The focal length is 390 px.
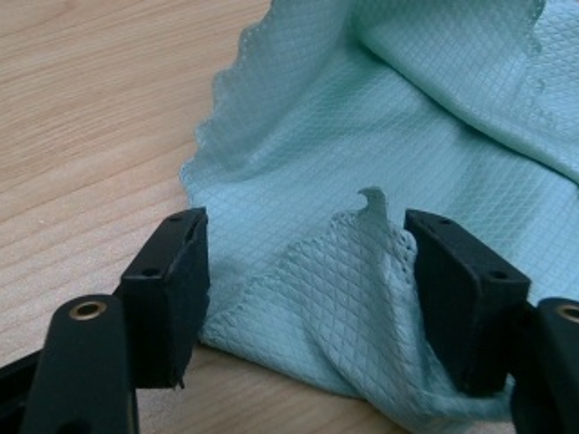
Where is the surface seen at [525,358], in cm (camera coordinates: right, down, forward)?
(3.7, 2.2, 6.4)

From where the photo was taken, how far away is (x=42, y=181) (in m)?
0.12

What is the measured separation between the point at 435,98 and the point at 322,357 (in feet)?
0.30

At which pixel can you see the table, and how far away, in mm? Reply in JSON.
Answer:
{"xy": [18, 136], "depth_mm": 132}

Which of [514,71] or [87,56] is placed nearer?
[514,71]

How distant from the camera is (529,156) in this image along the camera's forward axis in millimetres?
112

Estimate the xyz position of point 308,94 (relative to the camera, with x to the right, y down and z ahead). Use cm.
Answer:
(0.6, -4.1, 13.2)

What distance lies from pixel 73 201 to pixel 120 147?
0.081ft

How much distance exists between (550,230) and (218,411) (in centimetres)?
9.2

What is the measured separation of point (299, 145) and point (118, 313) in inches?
2.94

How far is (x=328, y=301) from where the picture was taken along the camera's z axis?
0.09m

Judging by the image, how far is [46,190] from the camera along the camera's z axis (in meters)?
0.12

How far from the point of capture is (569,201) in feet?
0.34

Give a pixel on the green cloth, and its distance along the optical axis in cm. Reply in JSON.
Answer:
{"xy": [389, 152], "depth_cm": 11.9}

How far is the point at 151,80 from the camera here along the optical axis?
0.15m

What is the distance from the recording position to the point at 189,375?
9.5cm

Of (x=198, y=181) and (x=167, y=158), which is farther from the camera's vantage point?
(x=167, y=158)

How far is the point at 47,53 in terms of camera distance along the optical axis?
15.5cm
